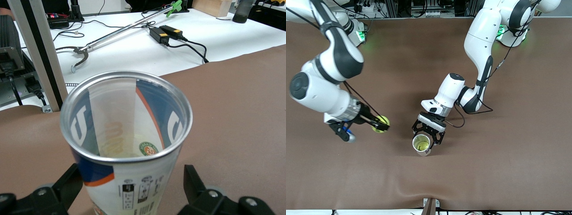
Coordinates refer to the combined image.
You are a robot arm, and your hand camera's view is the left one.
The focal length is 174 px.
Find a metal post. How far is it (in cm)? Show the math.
Location: (37, 54)
Endpoints: (30, 56), (54, 47)
Apparent size = sqrt((54 - 30)**2 + (56 - 47)**2) = 26 px
Real size ~ 4.0 cm
Distance from the camera = focal length * real size / apparent size = 174 * 4.0 / 26 = 26.8 cm
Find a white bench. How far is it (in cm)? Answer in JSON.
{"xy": [134, 50], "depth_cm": 64.6}
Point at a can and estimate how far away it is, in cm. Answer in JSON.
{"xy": [134, 188], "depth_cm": 10.0}
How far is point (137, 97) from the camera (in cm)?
14.4
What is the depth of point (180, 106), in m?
0.12
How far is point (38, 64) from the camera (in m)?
0.29
